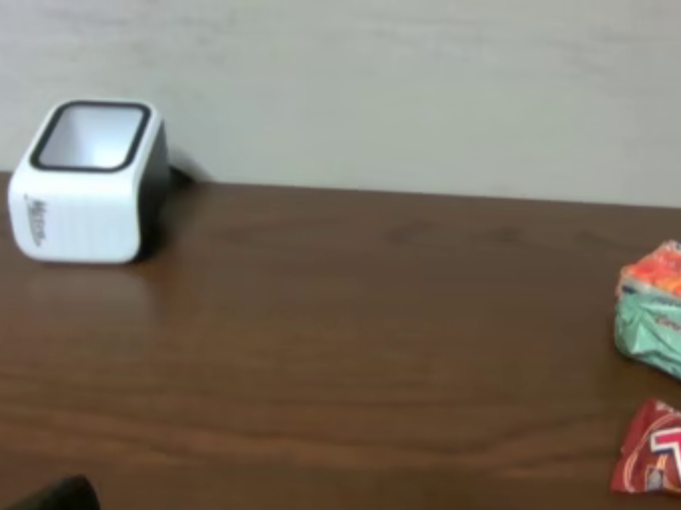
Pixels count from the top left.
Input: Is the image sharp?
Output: No, the image is somewhat soft and blurry, though the main objects are still recognisable.
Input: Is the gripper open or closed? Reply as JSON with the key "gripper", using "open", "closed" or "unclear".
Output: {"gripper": "unclear"}
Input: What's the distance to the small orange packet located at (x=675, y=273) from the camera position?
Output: The depth is 42.4 centimeters.
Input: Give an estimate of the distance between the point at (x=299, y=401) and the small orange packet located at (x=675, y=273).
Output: Roughly 27.0 centimeters in a straight line.
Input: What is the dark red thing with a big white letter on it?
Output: A snack or candy packet
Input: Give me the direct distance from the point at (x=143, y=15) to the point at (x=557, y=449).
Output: Roughly 46.6 centimeters.
